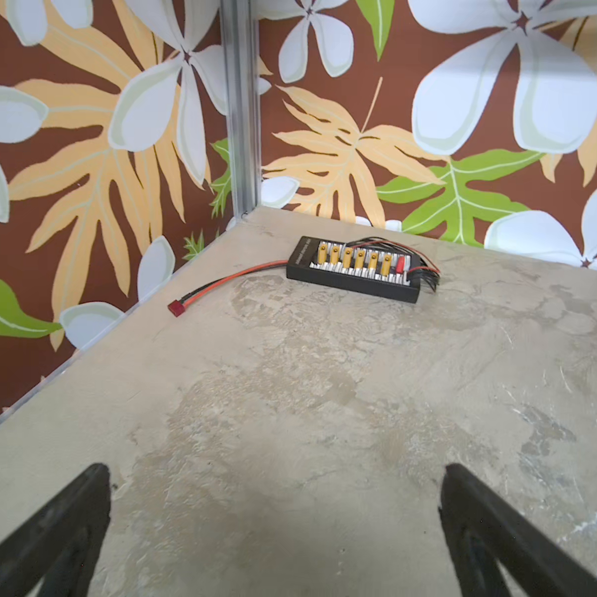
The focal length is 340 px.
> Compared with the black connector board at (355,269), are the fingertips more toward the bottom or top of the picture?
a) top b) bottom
b) bottom
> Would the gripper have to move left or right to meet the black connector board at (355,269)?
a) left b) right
b) right
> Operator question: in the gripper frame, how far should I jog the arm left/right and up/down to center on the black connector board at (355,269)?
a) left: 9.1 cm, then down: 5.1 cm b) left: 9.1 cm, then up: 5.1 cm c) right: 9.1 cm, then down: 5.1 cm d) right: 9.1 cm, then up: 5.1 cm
c) right: 9.1 cm, then down: 5.1 cm
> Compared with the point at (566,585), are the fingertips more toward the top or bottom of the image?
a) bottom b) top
b) top
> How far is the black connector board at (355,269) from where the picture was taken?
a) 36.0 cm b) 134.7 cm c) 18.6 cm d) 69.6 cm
a) 36.0 cm
